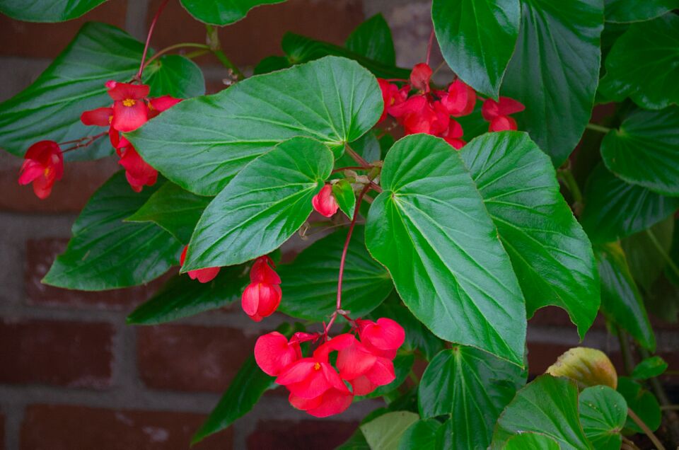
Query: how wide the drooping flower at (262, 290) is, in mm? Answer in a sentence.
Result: From the image, the width of the drooping flower at (262, 290) is estimated at 23 mm.
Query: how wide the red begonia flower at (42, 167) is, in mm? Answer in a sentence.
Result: From the image, the width of the red begonia flower at (42, 167) is estimated at 28 mm.
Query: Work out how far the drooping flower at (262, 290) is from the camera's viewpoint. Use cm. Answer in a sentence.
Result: In camera coordinates, the drooping flower at (262, 290) has a depth of 65.1 cm.
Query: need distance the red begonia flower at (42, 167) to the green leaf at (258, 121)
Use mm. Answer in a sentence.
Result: The direct distance between the red begonia flower at (42, 167) and the green leaf at (258, 121) works out to 188 mm.
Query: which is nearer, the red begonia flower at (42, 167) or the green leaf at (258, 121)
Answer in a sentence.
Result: Of the red begonia flower at (42, 167) and the green leaf at (258, 121), the one in front from the camera's view is the green leaf.
